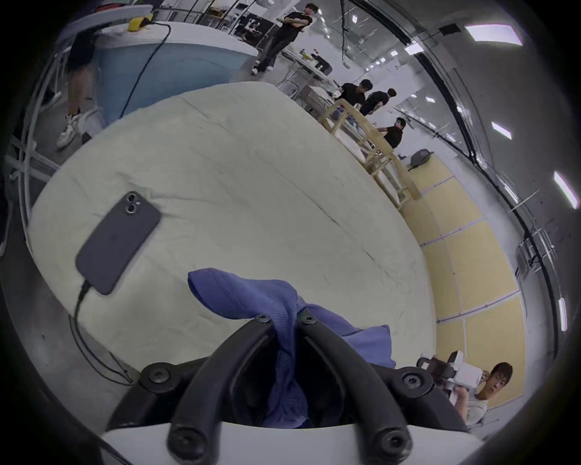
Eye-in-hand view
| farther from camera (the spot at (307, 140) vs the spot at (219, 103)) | The spot at (307, 140) |
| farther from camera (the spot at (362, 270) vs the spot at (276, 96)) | The spot at (276, 96) |
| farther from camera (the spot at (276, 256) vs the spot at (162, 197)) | The spot at (276, 256) |
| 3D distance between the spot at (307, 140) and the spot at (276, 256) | 529 mm |
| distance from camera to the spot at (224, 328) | 206 mm |
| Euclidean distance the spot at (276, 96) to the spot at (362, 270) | 852 mm |
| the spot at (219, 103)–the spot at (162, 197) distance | 364 mm |
